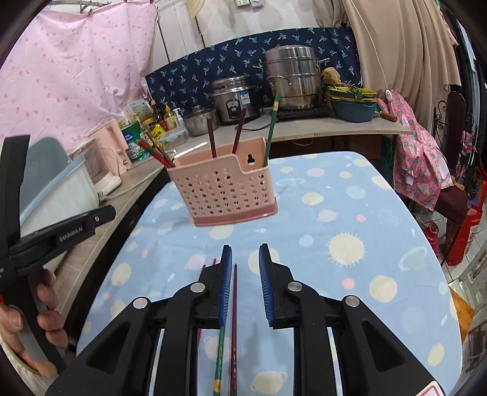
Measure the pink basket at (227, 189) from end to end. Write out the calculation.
Actual span ≈ 17.7 cm
Edge pixels: (181, 195), (270, 174)
Span in pixels = √((270 − 181)² + (195 − 174)²) = 91 px
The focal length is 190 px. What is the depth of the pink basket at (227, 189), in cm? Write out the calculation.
Depth = focal length × actual span / span in pixels = 190 × 17.7 / 91 = 37.0 cm
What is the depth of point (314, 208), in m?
0.36
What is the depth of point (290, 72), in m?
0.67
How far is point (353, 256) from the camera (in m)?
0.25
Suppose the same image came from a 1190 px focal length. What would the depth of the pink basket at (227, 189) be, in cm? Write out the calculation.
Depth = focal length × actual span / span in pixels = 1190 × 17.7 / 91 = 231.5 cm
